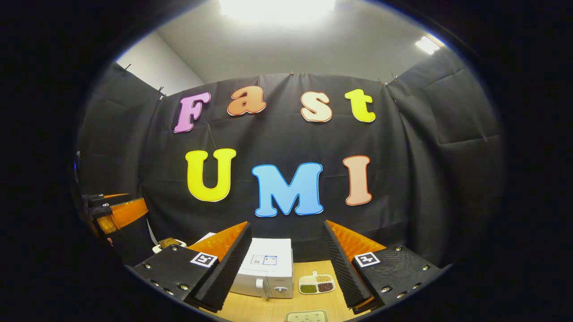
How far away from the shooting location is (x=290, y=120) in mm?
748

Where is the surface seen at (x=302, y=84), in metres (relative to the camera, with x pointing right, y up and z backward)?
(0.102, 0.594, -0.808)

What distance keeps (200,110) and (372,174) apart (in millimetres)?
1118

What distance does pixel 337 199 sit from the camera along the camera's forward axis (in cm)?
70.8

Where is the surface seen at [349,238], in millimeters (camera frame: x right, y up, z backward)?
(55, -75, -102)

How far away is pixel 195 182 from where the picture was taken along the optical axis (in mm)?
632

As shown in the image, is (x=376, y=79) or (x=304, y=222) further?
(x=376, y=79)

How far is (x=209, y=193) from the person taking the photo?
636 mm

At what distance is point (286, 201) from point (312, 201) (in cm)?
13.3

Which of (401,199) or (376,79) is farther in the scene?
(376,79)

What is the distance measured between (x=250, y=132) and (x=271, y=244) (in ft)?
2.069

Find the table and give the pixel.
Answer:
[268,308]

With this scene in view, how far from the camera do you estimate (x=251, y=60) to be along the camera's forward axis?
4.905ft

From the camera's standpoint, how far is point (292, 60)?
59.05 inches

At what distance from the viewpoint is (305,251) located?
0.645 meters

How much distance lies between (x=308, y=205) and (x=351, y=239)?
624 millimetres

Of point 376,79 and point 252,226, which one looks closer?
point 252,226

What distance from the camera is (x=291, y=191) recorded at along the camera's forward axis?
2.312 feet
